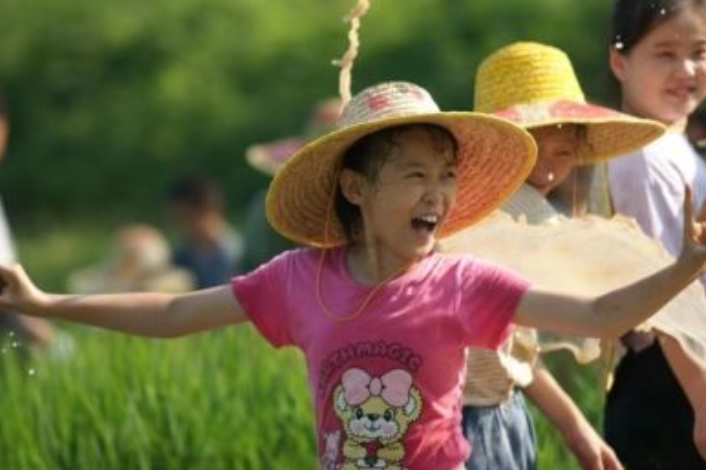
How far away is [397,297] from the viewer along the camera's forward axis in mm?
6856

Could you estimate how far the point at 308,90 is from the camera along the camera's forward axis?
1568 inches

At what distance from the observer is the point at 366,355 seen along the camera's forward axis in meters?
6.84

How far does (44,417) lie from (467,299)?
4377 millimetres

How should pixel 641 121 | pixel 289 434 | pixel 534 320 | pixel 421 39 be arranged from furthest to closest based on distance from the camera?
pixel 421 39 → pixel 289 434 → pixel 641 121 → pixel 534 320

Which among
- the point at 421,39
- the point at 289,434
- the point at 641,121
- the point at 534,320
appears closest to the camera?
the point at 534,320

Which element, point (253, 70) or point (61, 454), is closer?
point (61, 454)

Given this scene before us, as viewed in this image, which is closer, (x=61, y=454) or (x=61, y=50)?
(x=61, y=454)

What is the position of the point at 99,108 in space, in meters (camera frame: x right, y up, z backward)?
(-2.53, 1.26, -42.60)

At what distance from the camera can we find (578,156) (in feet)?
26.7

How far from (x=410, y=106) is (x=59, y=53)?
1434 inches

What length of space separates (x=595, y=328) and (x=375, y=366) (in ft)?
1.46

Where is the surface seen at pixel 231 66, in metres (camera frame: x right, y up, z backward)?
(-1.18, 1.64, -41.53)

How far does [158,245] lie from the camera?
79.0ft

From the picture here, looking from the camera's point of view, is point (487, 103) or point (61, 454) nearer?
point (487, 103)

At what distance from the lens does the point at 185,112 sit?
135 ft

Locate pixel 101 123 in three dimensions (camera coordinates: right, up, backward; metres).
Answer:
(-2.50, 1.11, -42.41)

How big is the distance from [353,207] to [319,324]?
350mm

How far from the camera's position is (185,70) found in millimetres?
41593

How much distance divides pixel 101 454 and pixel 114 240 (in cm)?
2499

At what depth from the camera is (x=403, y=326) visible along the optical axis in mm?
6813

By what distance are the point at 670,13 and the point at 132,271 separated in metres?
15.0

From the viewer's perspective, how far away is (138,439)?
10.6 meters
